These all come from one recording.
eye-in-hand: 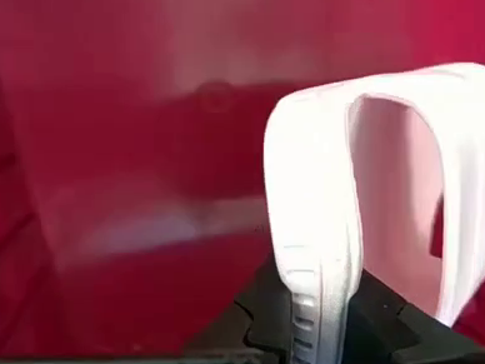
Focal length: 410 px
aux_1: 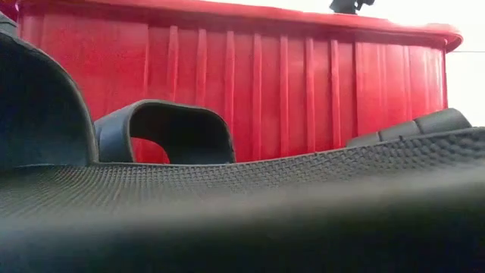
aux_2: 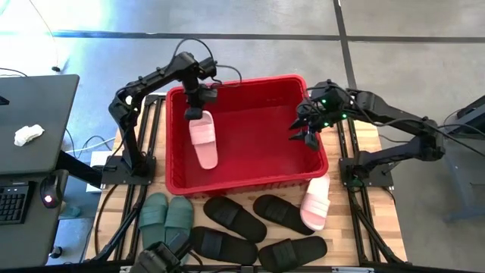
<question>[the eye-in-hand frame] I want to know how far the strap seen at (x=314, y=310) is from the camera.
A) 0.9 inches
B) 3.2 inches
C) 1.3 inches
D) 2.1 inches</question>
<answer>B</answer>
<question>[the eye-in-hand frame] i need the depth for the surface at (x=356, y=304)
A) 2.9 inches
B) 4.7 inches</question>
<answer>A</answer>
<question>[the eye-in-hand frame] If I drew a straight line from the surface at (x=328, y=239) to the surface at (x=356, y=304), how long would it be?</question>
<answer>0.6 inches</answer>
